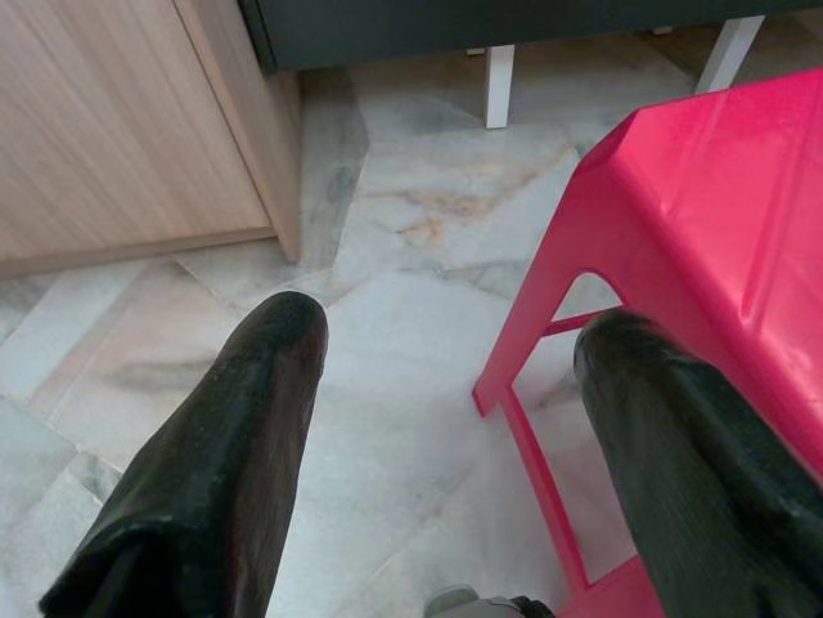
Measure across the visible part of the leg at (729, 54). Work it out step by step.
Physical span ~ 5.4 cm
Endpoints: (713, 46), (742, 60)
Span in pixels = sqrt((742 - 713)**2 + (60 - 46)**2) = 32 px
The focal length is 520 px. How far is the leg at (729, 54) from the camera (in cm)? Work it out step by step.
Depth = focal length * physical span / span in pixels = 520 * 5.4 / 32 = 87.8 cm
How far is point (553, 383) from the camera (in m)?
0.685
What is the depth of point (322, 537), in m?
0.608
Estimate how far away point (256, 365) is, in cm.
7.2
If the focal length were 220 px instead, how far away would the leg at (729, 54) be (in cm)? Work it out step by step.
Depth = focal length * physical span / span in pixels = 220 * 5.4 / 32 = 37.1 cm
